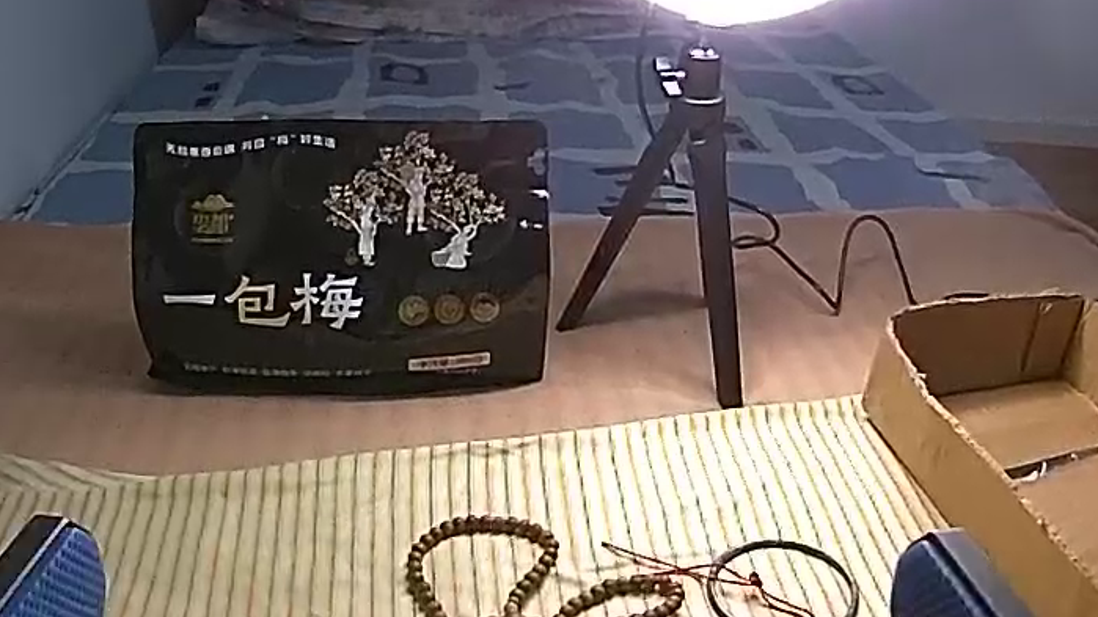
Input: If the black bag at (x=299, y=255) were pushed to the right in the image, would it end up nearer the photo's centre?
Output: yes
Input: Someone directly behind the camera, looking where it looks, wants to face the black bag at (x=299, y=255). Should they turn left or right?
Output: left
